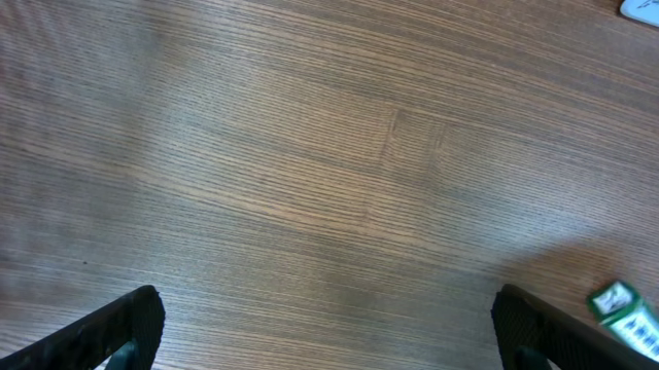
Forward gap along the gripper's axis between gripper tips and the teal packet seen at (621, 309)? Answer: 12.3 cm
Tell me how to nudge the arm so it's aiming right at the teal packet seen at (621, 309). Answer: 23.3 cm right, then 13.3 cm down
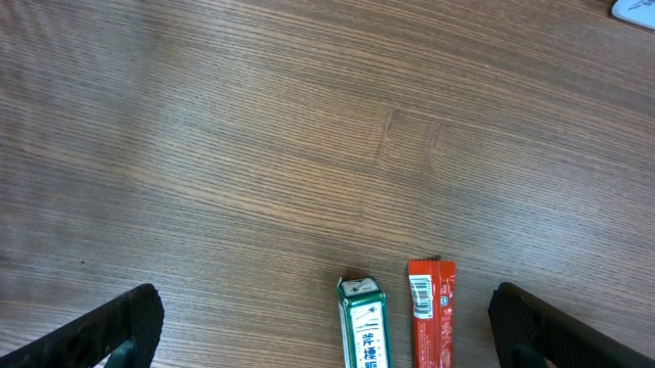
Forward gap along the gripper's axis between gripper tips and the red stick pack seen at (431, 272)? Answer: 12.3 cm
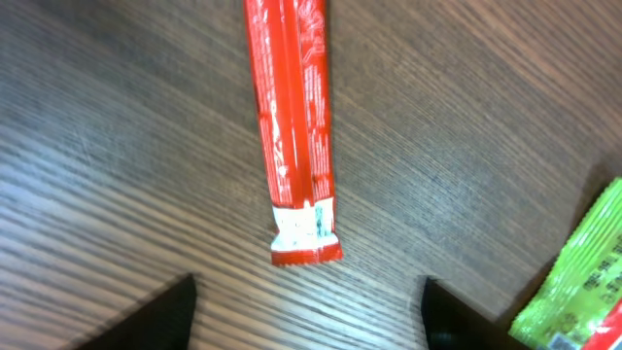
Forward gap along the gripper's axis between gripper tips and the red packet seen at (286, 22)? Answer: 4.9 cm
